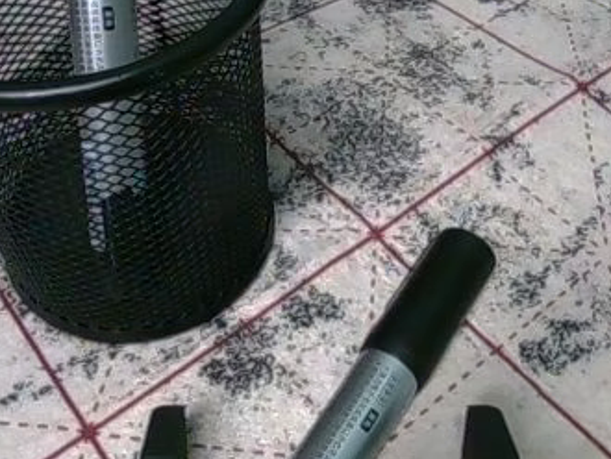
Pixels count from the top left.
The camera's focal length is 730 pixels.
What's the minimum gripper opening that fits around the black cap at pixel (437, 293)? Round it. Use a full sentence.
For the black cap at pixel (437, 293), the width is 2cm.

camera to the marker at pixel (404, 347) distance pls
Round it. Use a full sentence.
Seen from the camera, the marker at pixel (404, 347) lies at a depth of 19cm.

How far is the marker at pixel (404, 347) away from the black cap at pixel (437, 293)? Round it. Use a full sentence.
The black cap at pixel (437, 293) lies at a distance from the marker at pixel (404, 347) of about 2cm.

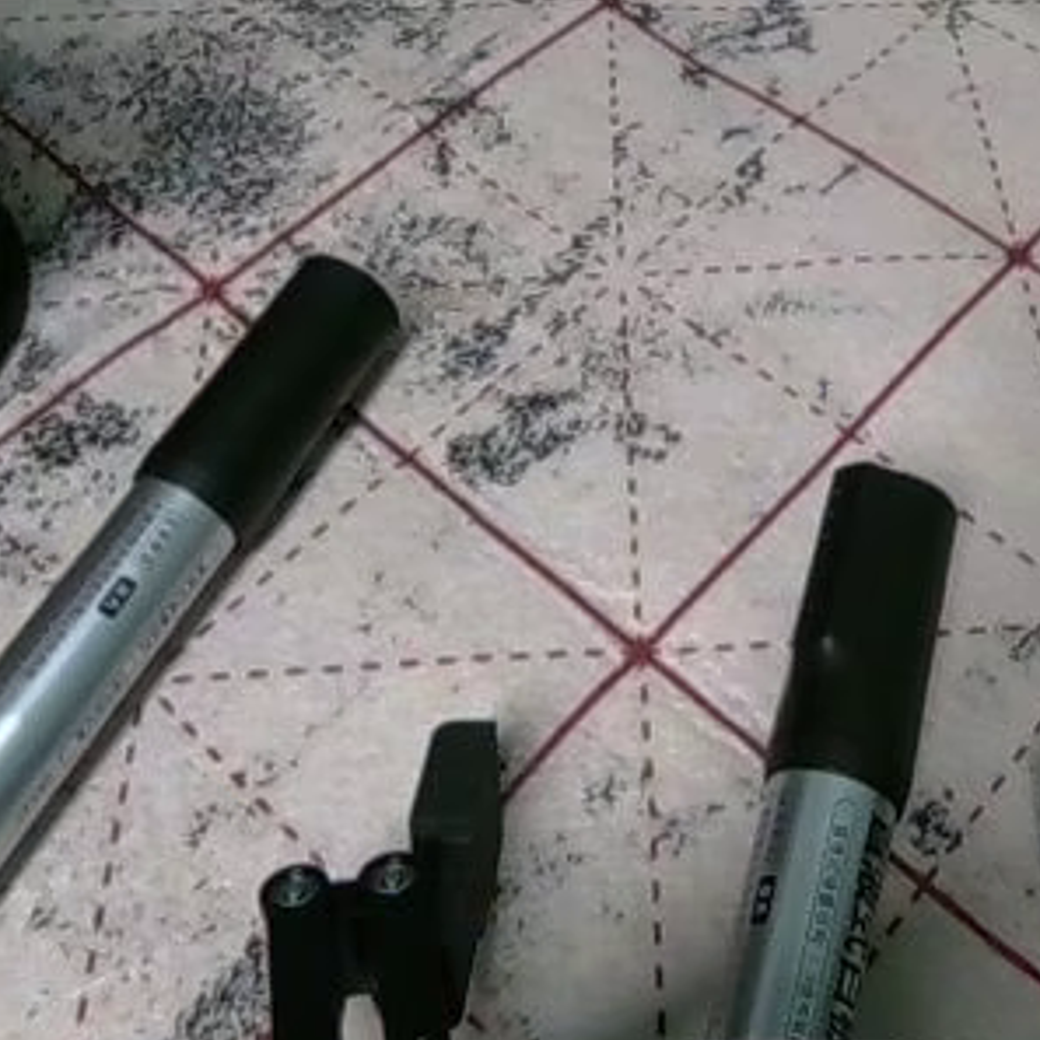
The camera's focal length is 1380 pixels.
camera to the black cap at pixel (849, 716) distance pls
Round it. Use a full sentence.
Seen from the camera, the black cap at pixel (849, 716) lies at a depth of 18cm.

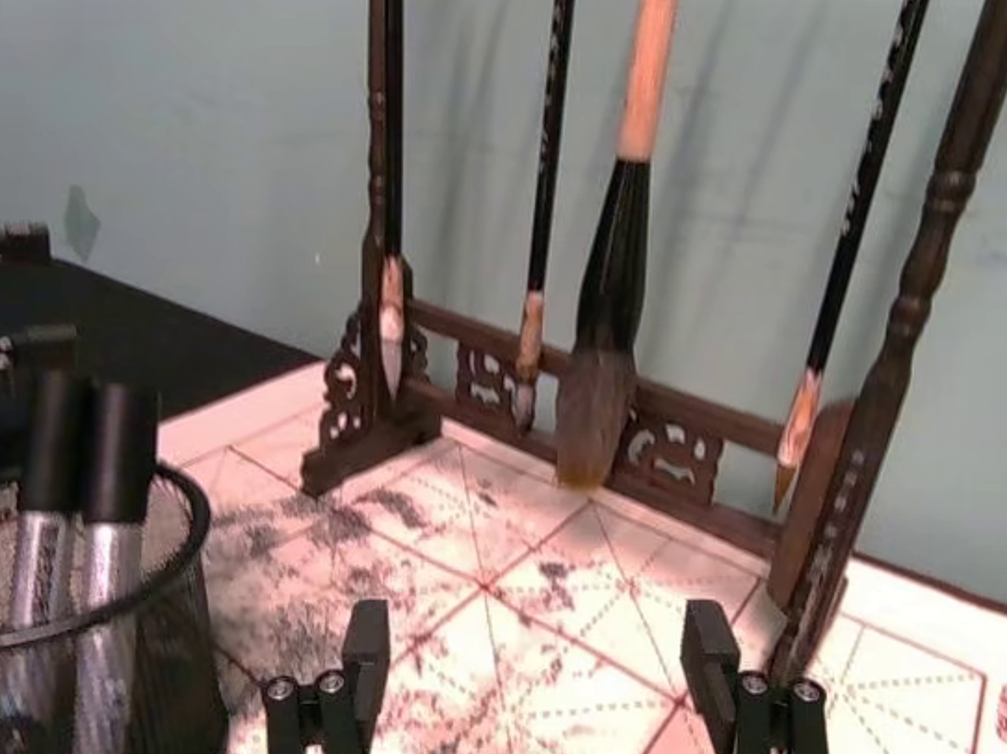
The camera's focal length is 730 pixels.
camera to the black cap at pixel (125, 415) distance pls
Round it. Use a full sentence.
Seen from the camera, the black cap at pixel (125, 415) lies at a depth of 24cm.

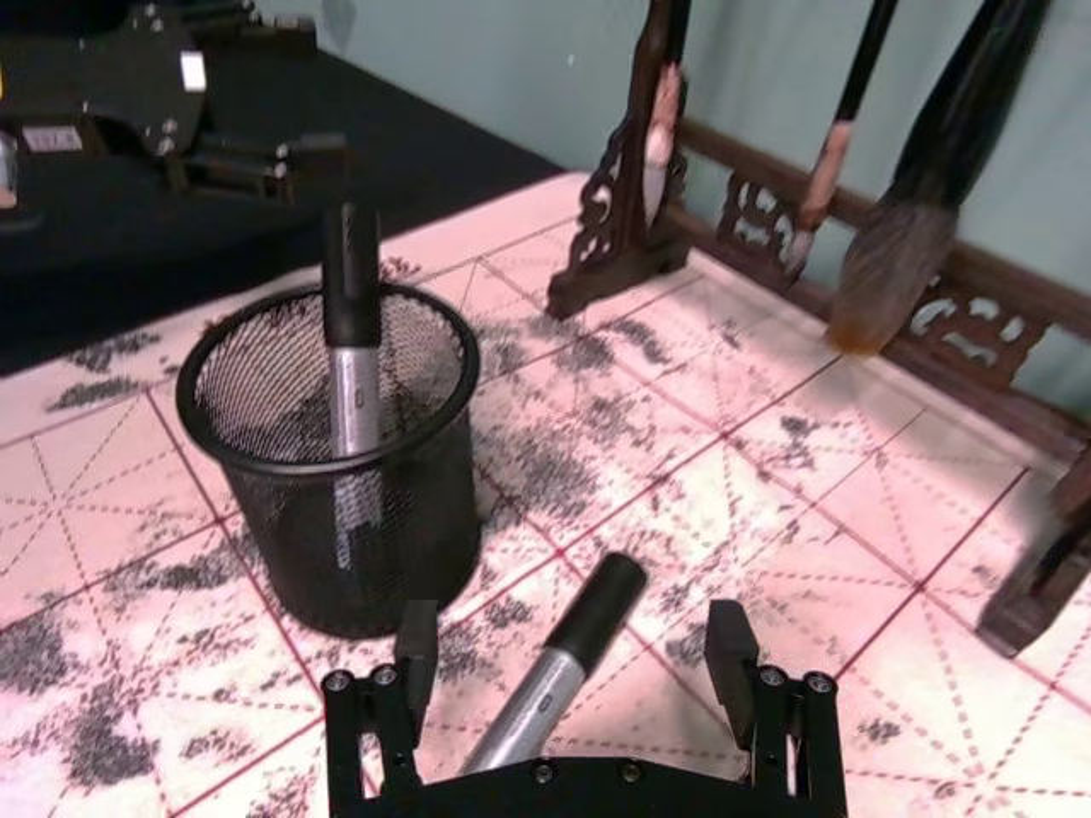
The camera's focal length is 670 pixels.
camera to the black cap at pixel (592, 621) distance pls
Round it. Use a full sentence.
Seen from the camera, the black cap at pixel (592, 621) lies at a depth of 24cm.

